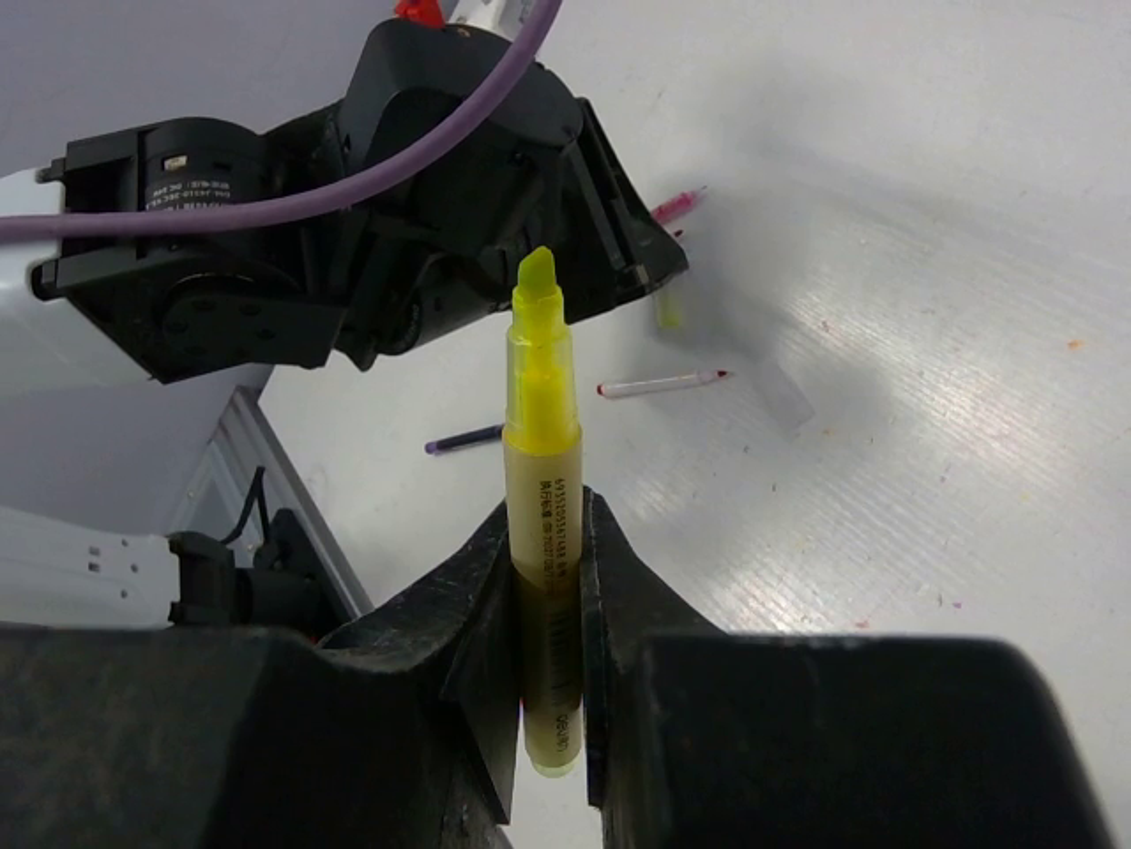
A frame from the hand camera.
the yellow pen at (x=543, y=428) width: 1.0 centimetres.
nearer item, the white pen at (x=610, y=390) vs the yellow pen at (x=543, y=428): The yellow pen.
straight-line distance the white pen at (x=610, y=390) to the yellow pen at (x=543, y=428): 34.6 centimetres.
